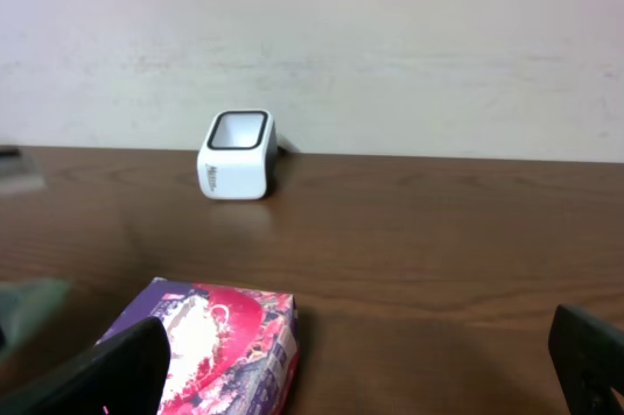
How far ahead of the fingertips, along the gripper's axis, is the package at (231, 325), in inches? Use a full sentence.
Depth-wise, along the approach, the package at (231, 325) lies in front of the fingers by 4.5 inches.
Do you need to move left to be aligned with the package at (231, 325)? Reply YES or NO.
YES
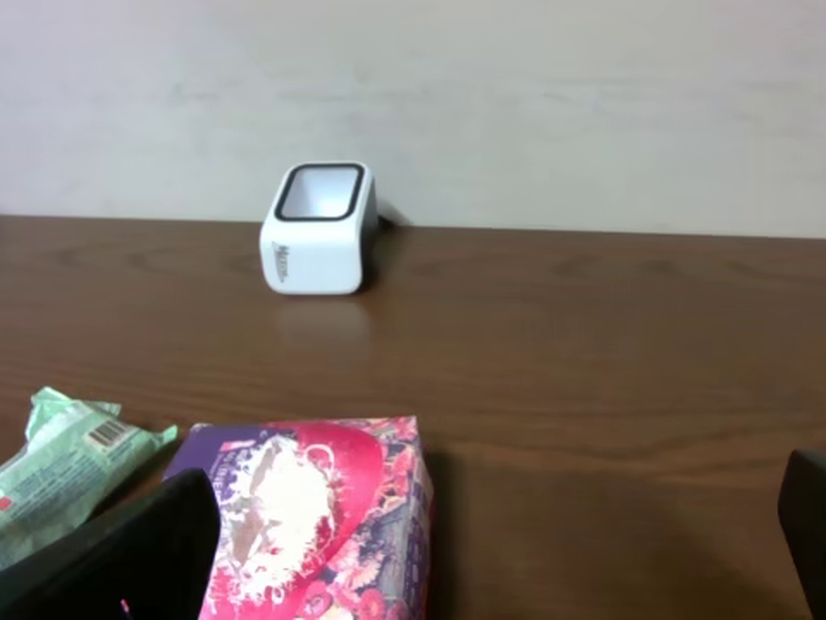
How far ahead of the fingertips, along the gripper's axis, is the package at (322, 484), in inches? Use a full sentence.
Depth-wise, along the approach, the package at (322, 484) lies in front of the fingers by 4.5 inches.
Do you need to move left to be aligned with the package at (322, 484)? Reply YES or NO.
YES
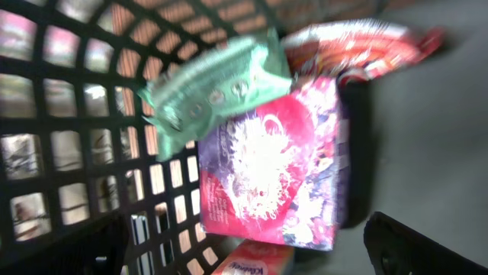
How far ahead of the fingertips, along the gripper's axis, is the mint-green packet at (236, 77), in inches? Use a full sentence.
Depth-wise, along the approach, the mint-green packet lies in front of the fingers by 4.4 inches.
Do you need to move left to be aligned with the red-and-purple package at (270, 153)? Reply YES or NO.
NO
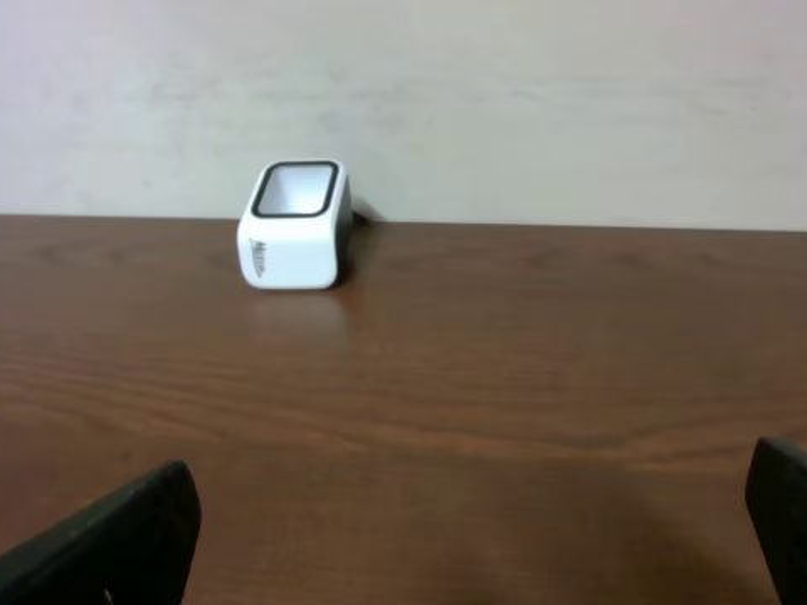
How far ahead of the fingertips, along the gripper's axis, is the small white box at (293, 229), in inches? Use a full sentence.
Depth-wise, along the approach, the small white box lies in front of the fingers by 14.8 inches.
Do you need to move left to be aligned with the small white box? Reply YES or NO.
YES
